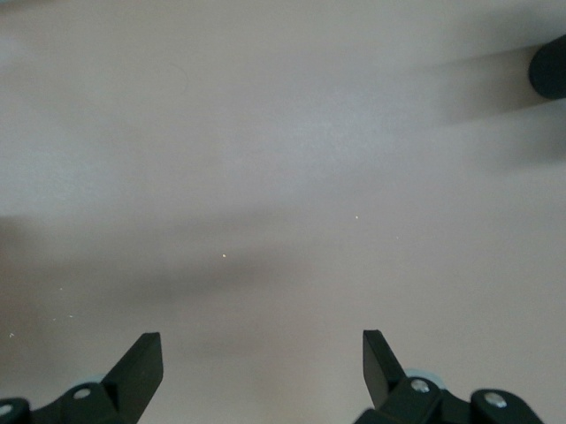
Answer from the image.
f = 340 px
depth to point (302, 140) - 58.8 cm
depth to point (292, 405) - 64.7 cm
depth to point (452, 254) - 60.6 cm
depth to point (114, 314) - 63.2 cm
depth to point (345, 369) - 63.6 cm
